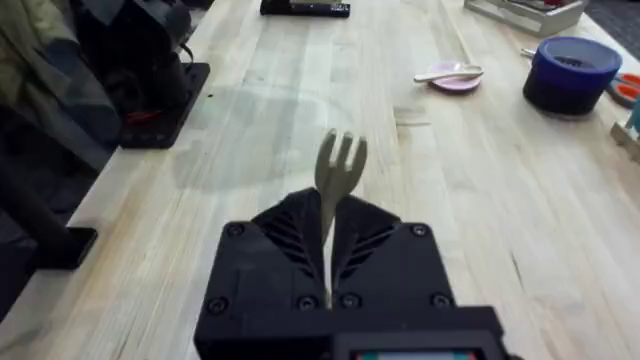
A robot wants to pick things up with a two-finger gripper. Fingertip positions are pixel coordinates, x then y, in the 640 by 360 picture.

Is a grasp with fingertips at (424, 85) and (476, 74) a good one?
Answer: No

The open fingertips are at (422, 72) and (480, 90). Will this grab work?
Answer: Yes

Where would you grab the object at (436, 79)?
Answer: [[424, 70], [480, 89]]

